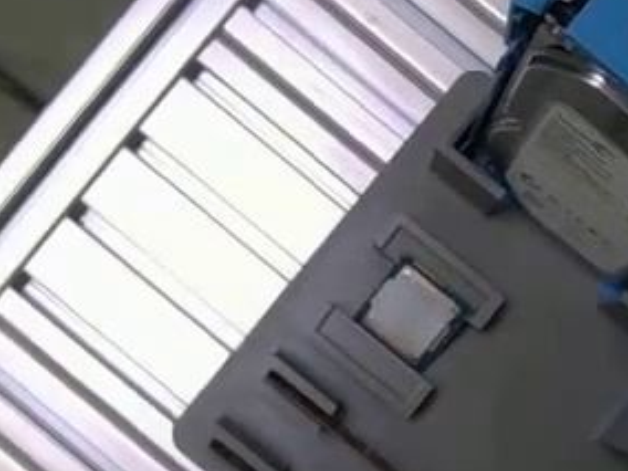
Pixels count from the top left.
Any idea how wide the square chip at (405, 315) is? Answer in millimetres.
34 mm

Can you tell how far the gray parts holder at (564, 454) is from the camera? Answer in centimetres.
37.0 cm

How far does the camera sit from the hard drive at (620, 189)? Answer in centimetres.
27.4 cm

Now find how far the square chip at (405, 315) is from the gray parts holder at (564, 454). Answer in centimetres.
9.0 cm

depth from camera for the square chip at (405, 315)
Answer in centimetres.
36.1 cm

